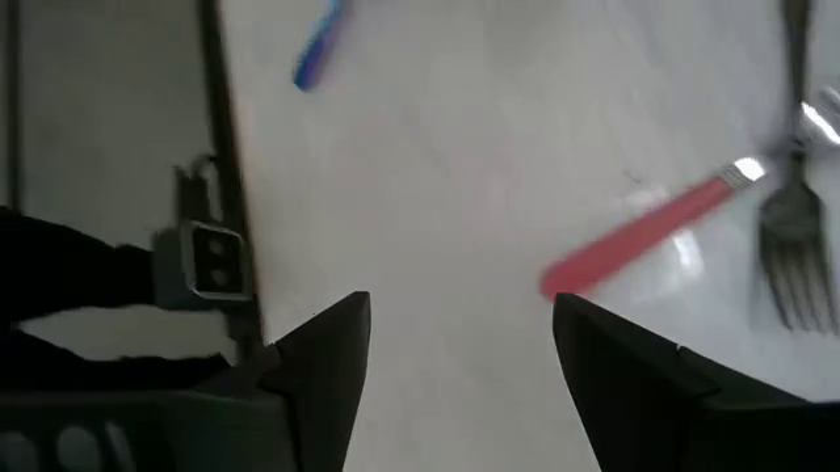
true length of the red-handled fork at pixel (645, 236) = 12.3 cm
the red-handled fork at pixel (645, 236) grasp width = 1.6 cm
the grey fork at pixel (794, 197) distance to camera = 19.9 cm
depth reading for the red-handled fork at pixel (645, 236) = 21.3 cm
